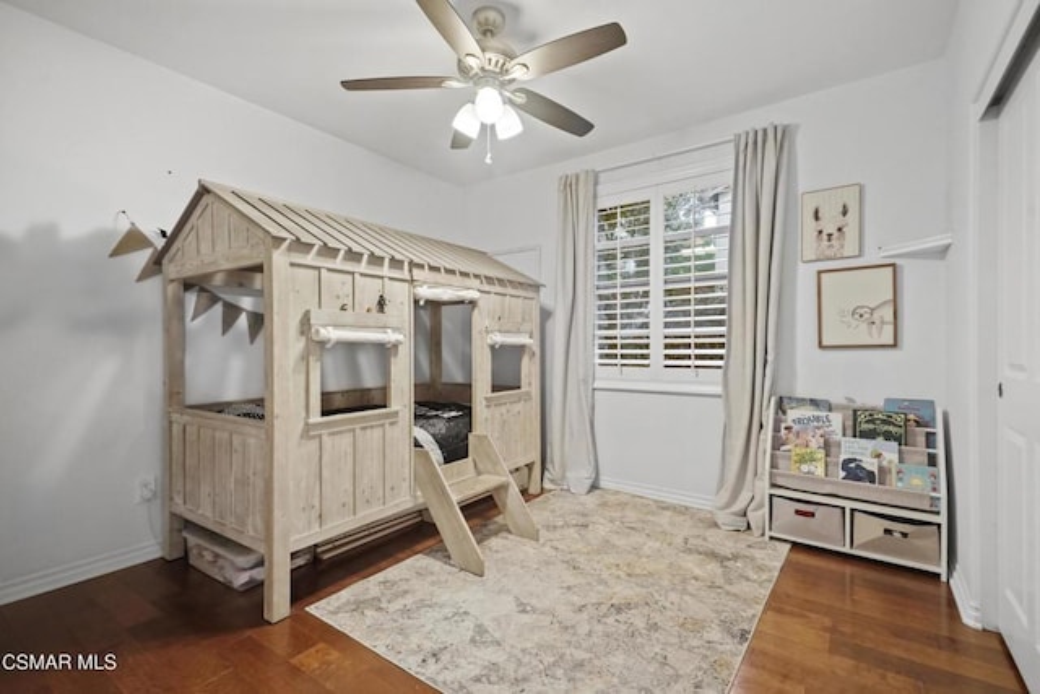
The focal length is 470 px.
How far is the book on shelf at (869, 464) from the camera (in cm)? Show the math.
Endpoints: (838, 462), (899, 462)
Actual size ≈ 33.2 cm
Size in pixels = 899 - 838 = 61 px
Depth = focal length · actual size / size in pixels = 470 · 33.2 / 61 = 255.8 cm
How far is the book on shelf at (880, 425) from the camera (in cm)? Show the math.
Endpoints: (853, 422), (906, 430)
Actual size ≈ 30.2 cm
Size in pixels = √((906 - 853)² + (430 - 422)²) = 54 px
Depth = focal length · actual size / size in pixels = 470 · 30.2 / 54 = 262.9 cm
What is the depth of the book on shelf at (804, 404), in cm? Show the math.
Endpoints: (777, 405), (831, 405)
Actual size ≈ 33.2 cm
Size in pixels = 831 - 777 = 54 px
Depth = focal length · actual size / size in pixels = 470 · 33.2 / 54 = 289.0 cm
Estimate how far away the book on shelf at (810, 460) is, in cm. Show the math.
Endpoints: (791, 461), (825, 461)
Actual size ≈ 20.1 cm
Size in pixels = 825 - 791 = 34 px
Depth = focal length · actual size / size in pixels = 470 · 20.1 / 34 = 277.9 cm
